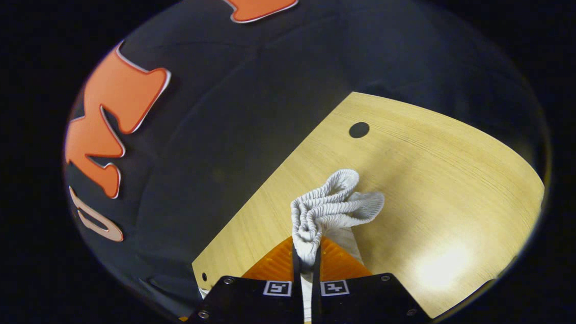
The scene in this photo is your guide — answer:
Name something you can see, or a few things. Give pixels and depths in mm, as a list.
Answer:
- table (435,183): 146 mm
- ribbed elastic waist (333,206): 160 mm

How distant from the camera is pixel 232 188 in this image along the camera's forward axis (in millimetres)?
424

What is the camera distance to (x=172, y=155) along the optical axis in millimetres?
328

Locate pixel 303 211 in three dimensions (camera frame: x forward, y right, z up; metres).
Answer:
(0.152, 0.014, -0.055)

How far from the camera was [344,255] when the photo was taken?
0.09 metres

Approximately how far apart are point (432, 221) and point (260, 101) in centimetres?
43.6

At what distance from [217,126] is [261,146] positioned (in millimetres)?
131

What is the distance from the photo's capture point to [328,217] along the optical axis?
15.2cm

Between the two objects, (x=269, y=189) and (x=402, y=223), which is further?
(x=269, y=189)

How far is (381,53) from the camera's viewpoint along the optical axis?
31.2cm

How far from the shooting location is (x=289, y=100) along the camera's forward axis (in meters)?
0.41

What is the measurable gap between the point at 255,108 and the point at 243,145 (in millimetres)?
111

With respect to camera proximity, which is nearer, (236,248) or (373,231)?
(373,231)

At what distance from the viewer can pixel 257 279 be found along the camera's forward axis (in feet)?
0.23

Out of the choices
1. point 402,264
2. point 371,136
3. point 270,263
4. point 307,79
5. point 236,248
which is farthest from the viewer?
point 307,79

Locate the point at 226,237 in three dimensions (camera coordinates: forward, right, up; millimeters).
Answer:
(375, -170, -227)

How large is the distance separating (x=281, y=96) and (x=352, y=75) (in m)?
0.25

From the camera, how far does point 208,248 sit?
0.41 metres
